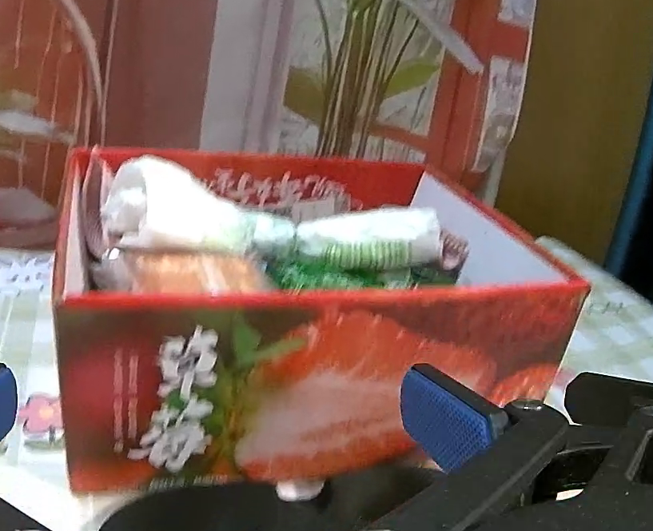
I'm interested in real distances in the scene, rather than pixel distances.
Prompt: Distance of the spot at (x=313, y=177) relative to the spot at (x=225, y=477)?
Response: 0.263 metres.

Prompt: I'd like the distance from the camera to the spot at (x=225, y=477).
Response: 0.310 metres.

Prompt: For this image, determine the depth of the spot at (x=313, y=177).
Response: 0.488 metres.

